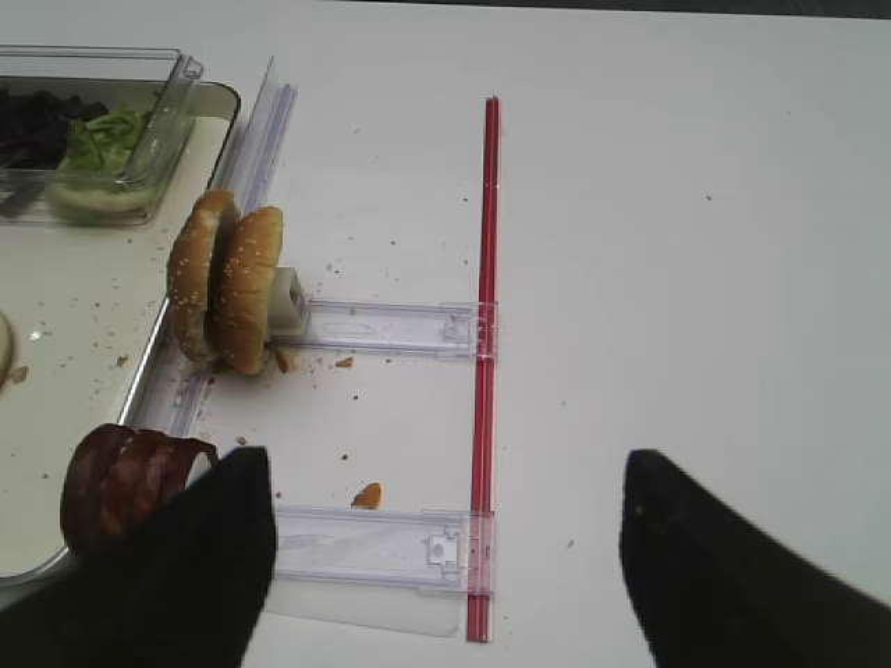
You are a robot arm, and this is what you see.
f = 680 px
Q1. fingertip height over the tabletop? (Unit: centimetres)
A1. 22.2

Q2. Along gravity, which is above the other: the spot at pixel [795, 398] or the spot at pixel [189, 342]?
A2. spot at pixel [189, 342]

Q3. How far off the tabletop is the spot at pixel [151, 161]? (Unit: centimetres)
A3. 2.9

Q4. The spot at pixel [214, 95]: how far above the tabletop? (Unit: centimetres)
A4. 1.8

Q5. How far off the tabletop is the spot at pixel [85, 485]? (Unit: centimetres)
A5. 6.7

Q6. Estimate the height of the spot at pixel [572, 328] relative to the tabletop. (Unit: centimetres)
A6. 0.0

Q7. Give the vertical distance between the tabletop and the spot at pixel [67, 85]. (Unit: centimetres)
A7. 2.2

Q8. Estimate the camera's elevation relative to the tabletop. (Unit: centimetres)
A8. 33.8

